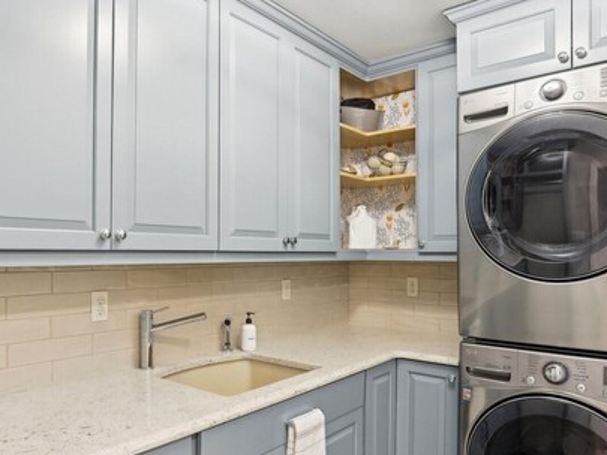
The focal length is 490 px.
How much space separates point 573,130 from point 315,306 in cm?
159

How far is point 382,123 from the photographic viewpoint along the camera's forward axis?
3.03m

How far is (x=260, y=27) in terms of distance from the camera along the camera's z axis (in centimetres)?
207

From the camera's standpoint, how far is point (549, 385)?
1842 millimetres

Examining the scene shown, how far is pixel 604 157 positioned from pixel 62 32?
1790 mm

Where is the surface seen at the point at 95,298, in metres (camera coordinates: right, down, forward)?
(-0.78, 0.27, 1.74)

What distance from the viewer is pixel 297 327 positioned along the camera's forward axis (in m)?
2.74

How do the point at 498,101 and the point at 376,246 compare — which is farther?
the point at 376,246

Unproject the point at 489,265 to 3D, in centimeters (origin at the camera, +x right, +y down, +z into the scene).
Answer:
(72, 15, 199)

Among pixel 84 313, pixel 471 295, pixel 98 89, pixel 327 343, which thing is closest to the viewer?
pixel 98 89

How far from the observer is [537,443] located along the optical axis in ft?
6.09

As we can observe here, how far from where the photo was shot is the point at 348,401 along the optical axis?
1975 mm

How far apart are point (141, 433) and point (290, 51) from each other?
5.61 ft

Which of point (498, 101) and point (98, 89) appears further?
point (498, 101)

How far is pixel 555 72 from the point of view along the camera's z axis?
2027mm

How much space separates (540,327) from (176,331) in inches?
56.3

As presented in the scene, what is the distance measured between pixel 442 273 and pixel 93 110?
2.09m

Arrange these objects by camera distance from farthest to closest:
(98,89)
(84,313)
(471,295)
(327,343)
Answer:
1. (327,343)
2. (471,295)
3. (84,313)
4. (98,89)

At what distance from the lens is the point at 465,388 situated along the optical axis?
2020mm

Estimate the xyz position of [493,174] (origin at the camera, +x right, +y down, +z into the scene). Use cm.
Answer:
(73, -20, 200)

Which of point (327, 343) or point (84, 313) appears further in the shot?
point (327, 343)

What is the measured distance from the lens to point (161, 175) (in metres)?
1.61

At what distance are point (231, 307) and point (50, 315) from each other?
3.02 feet
